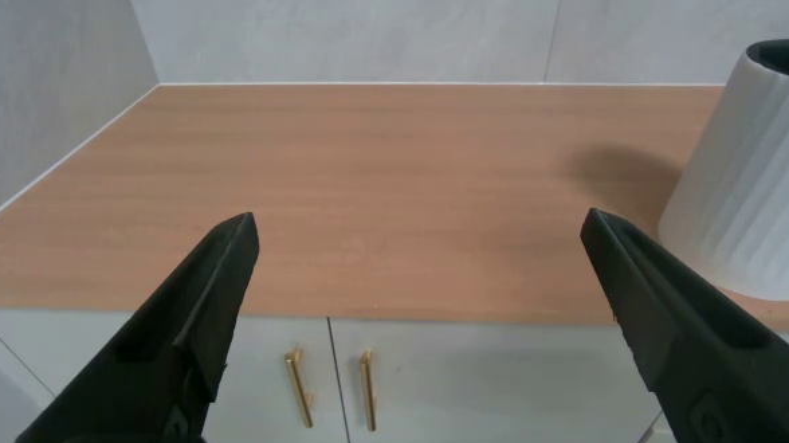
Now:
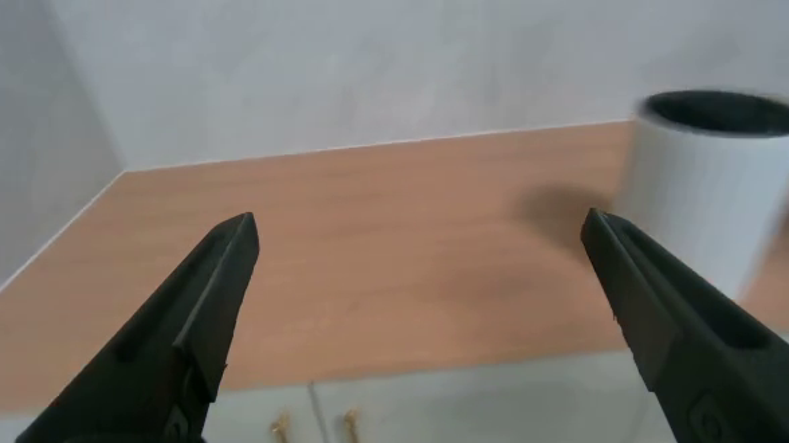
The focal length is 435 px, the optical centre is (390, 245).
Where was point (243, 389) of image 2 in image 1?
[260, 316]
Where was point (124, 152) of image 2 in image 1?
[160, 65]
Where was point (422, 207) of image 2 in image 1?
[464, 152]
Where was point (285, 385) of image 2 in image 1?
[302, 317]
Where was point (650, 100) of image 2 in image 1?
[759, 46]
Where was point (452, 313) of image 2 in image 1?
[487, 265]
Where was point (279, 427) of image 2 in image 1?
[293, 359]
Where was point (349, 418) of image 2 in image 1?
[365, 360]
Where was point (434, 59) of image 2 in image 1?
out of view
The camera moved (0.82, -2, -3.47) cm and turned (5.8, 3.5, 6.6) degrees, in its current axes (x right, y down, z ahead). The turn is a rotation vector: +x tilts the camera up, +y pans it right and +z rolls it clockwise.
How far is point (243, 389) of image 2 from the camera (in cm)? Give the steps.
Same point in image 1: (260, 316)
Lens distortion: small
With the camera's turn undone = (260, 316) rotated by (-5.8, -3.5, -6.6) degrees = (239, 381)
Parallax in y = 381 - 389 = -8 px, too small to triangulate
Estimated depth: about 42.1 cm
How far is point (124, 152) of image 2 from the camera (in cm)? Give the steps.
Same point in image 1: (160, 65)
Lens distortion: small
With the camera's turn undone = (160, 65) rotated by (-5.8, -3.5, -6.6) degrees = (116, 138)
Parallax in y = 138 - 152 = -14 px
Pixels from centre = 138 - 245 = -107 px
Depth = (focal length * move down - pixels from centre * move ahead) / parallax = (435 * (-2) - (-107) * (-3.47)) / (-14) = (-870 - 371.29) / (-14) = -1241.29 / (-14) = 88.7 cm
